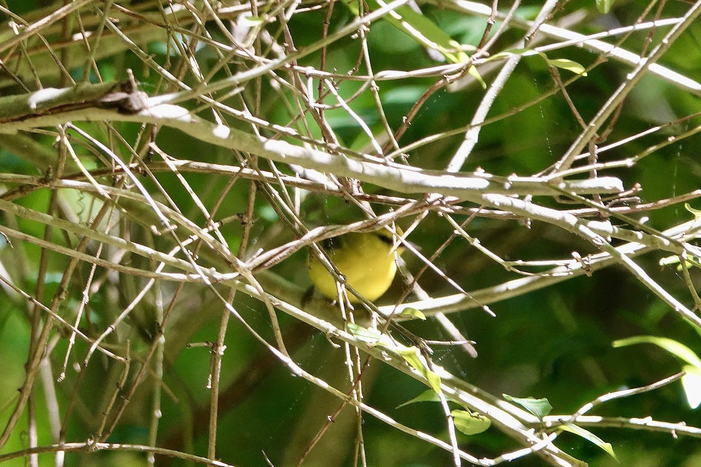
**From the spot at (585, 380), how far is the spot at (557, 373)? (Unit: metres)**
0.025

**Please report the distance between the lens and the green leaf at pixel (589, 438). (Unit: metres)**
0.540

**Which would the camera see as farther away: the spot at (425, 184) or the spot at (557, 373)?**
spot at (557, 373)

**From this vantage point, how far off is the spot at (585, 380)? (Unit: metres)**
0.809

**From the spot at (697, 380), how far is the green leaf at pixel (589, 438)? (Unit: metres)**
0.097

